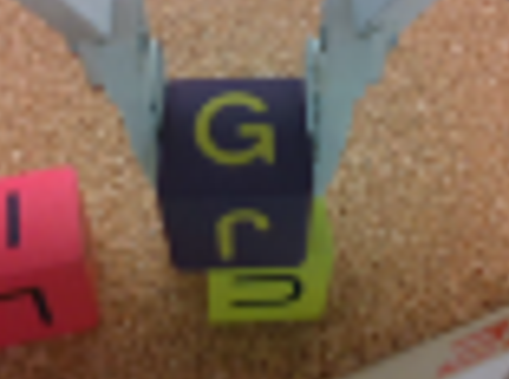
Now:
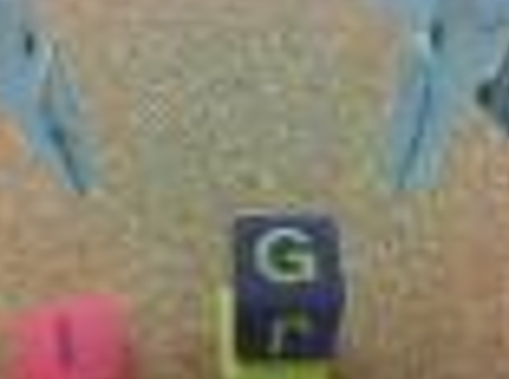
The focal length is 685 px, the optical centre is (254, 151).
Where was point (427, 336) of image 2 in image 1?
[451, 230]
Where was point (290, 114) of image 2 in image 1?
[289, 6]
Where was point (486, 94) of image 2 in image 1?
hidden
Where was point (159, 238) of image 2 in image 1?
hidden
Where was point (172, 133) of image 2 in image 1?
[154, 26]
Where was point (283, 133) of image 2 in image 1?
[281, 25]
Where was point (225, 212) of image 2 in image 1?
hidden
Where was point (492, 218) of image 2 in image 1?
out of view
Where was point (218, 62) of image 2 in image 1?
out of view
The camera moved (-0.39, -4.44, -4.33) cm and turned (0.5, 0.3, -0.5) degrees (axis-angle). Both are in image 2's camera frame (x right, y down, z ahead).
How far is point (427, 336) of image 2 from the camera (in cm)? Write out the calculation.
Match in image 1: (451, 230)
Lens distortion: small
Corrected for the turn = (451, 230) rotated by (-0.5, -0.3, 0.5) degrees = (447, 238)
Disparity in y = 238 - 336 = -98 px
Pixels from centre = 238 - 151 = 87 px
Depth = (focal length · move down - pixels from centre · move ahead) / disparity = (685 · (-4.44) - 87 · (-4.33)) / (-98) = (-3041.4 - (-376.71)) / (-98) = -2664.69 / (-98) = 27.2 cm
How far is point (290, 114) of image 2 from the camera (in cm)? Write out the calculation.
Match in image 1: (289, 6)
Lens distortion: small
Corrected for the turn = (289, 6) rotated by (-0.5, -0.3, 0.5) degrees = (287, 13)
Disparity in y = 13 - 114 = -101 px
Pixels from centre = 13 - 151 = -138 px
Depth = (focal length · move down - pixels from centre · move ahead) / disparity = (685 · (-4.44) - (-138) · (-4.33)) / (-101) = (-3041.4 - 597.54) / (-101) = -3638.94 / (-101) = 36.0 cm
